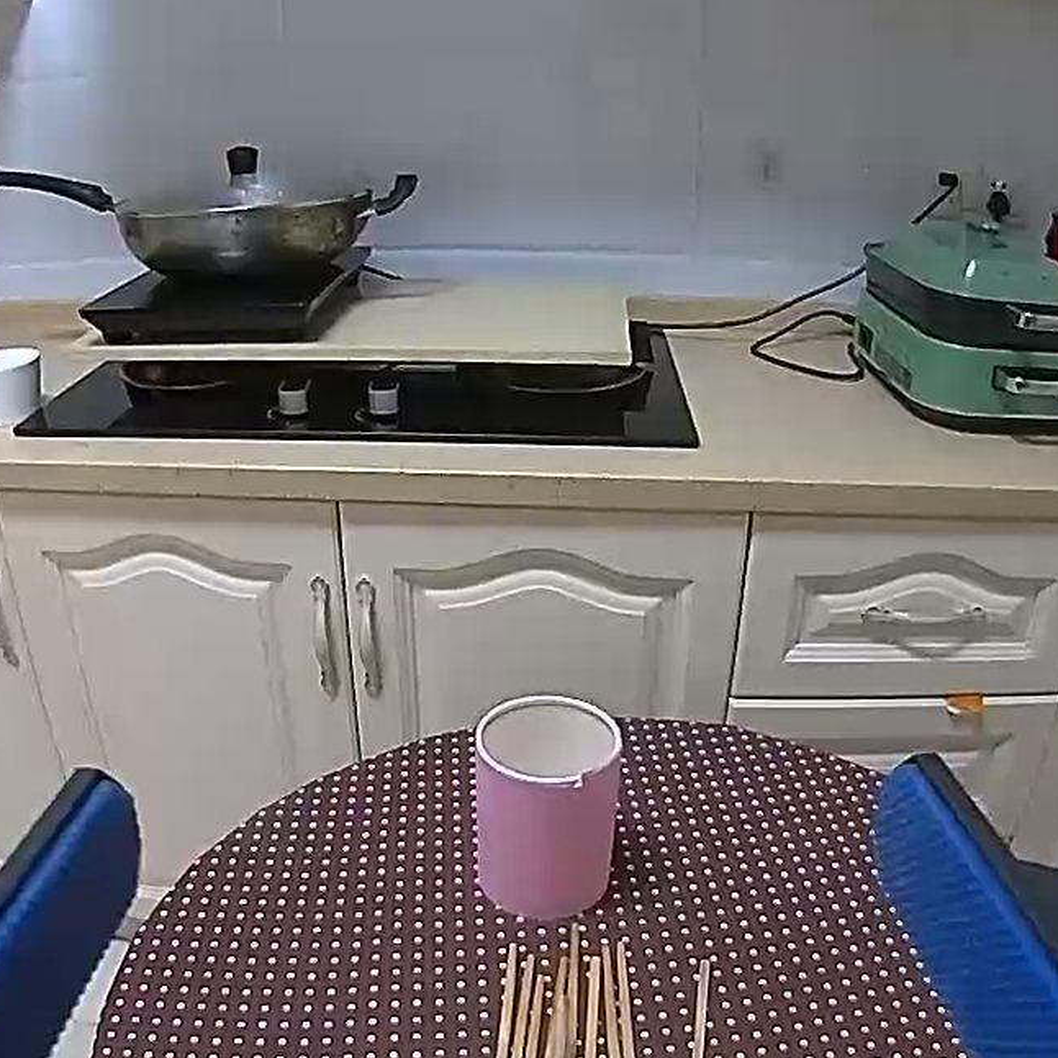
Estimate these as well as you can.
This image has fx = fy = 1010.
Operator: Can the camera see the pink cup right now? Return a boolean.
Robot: true
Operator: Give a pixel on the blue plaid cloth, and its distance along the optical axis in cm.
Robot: not in frame
